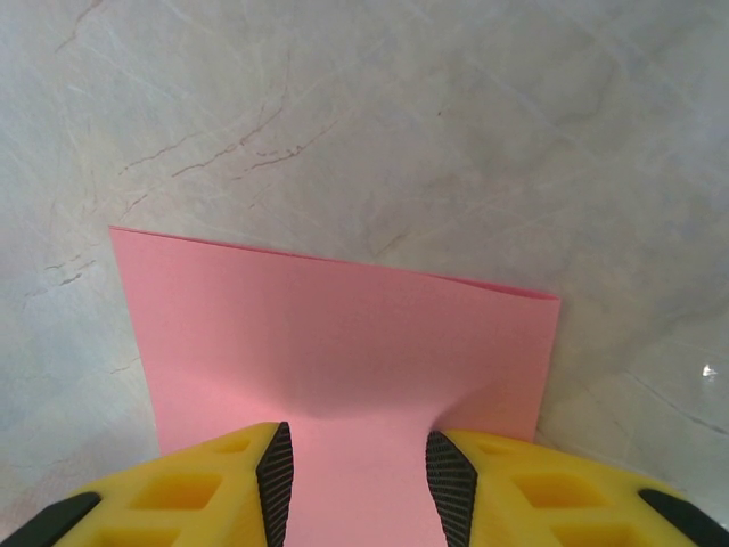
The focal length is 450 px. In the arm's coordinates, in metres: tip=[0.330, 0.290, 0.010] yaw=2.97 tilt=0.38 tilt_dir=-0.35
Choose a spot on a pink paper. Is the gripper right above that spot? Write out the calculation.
Pink paper: pixel (368, 356)
Where the gripper would land: (372, 432)
Error right in the image: about 0.000 m
Error up in the image: about 0.019 m
Image right, in the arm's axes = (cos(yaw), sin(yaw)) = (cos(2.97), sin(2.97)) = (-0.985, 0.171)
Image up, in the arm's axes = (-sin(yaw), cos(yaw)) = (-0.171, -0.985)
Move = error right * image right + error up * image up = 0.000 * (-0.985, 0.171) + 0.019 * (-0.171, -0.985) = (-0.003, -0.019) m
Goal = tip + move = (0.330, 0.290) + (-0.003, -0.019) = (0.327, 0.271) m
Length of the move = sqrt((-0.003)^2 + (-0.019)^2) = 0.019 m
Lined up (within 0.02 m)? 0.019 < 0.02, so yes
